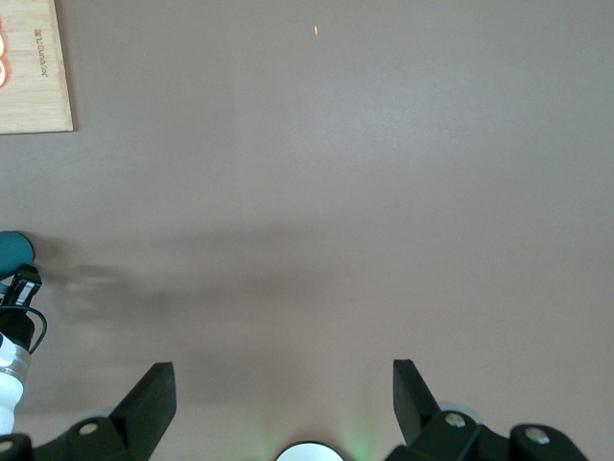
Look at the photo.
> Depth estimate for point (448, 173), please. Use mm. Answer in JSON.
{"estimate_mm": 612}
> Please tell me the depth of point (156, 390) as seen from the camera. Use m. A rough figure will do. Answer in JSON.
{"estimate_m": 0.13}
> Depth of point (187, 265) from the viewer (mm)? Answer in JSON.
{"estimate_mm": 656}
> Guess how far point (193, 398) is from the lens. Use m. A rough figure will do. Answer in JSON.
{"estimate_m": 0.70}
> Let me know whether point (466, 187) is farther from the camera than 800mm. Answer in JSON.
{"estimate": false}
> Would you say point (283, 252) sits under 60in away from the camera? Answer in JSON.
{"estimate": true}
